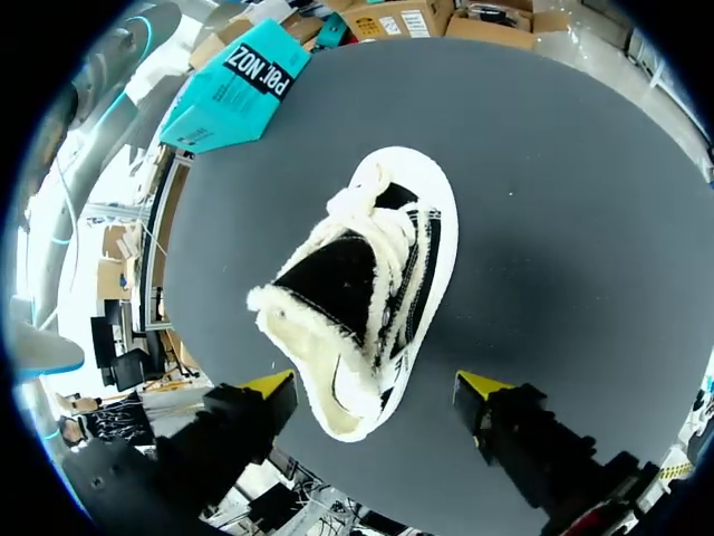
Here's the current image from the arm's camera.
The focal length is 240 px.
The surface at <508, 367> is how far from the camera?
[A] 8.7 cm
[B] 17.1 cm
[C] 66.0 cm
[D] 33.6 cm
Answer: [B]
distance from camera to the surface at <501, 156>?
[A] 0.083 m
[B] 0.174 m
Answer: [B]
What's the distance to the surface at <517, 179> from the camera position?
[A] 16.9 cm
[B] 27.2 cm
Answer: [A]
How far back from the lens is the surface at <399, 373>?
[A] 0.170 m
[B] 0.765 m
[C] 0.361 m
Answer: [A]
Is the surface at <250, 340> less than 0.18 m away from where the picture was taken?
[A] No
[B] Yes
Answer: [A]
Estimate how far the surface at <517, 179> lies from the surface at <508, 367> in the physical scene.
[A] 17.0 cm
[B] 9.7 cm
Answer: [A]
